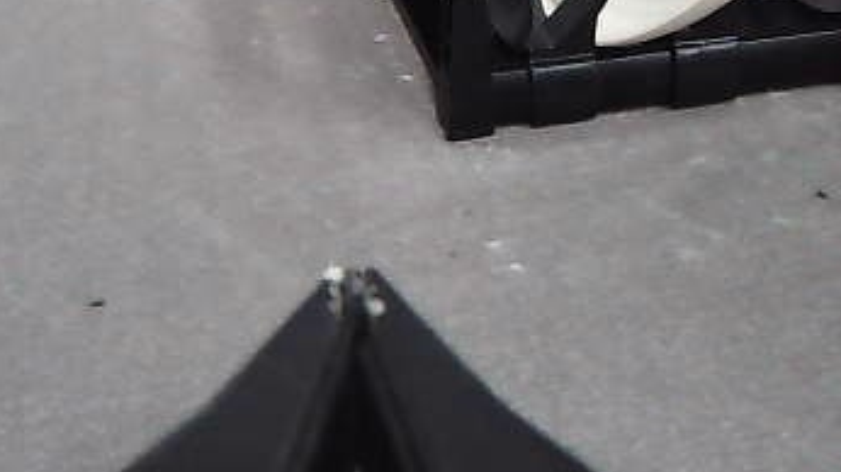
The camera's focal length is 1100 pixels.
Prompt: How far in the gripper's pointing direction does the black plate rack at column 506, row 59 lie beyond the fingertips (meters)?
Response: 0.235 m

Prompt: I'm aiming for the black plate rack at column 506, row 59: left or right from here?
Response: Right

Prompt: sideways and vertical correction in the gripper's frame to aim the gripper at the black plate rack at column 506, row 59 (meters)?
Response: Right: 0.051 m; down: 0.050 m

